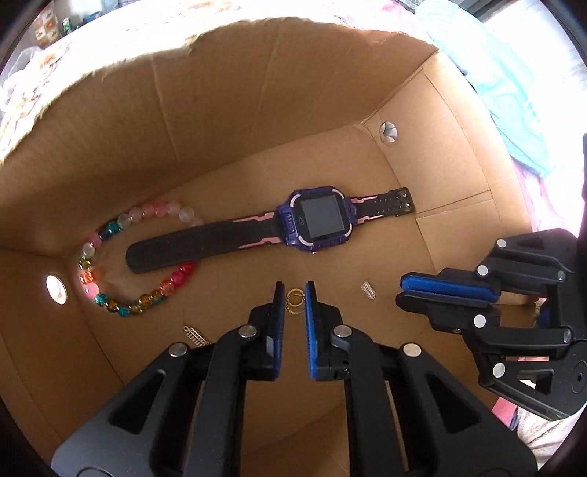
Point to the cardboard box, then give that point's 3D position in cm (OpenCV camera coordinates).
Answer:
(227, 147), at (-4.1, -5.3, 12.5)

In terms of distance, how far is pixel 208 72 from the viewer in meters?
0.06

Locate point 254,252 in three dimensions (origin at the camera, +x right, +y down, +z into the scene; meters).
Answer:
(-0.027, 0.012, 0.146)

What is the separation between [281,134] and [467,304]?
156 mm

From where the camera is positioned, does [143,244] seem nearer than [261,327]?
No

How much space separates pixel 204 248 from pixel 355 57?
5.51 inches

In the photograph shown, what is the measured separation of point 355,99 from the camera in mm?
142

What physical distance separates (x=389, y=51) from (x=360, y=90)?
4.1 centimetres

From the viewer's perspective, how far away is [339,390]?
0.15 m

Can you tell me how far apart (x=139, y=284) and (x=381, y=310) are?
0.18 metres

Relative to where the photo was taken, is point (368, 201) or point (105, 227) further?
point (368, 201)

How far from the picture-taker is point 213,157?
12.8 cm

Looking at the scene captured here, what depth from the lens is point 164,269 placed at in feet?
0.41

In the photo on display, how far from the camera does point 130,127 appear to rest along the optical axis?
0.205 ft

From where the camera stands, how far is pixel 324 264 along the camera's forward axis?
16.1 cm

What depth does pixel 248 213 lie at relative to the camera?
14.9 cm

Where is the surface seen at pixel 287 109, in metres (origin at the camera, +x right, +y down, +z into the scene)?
(-0.004, -0.073, 0.119)
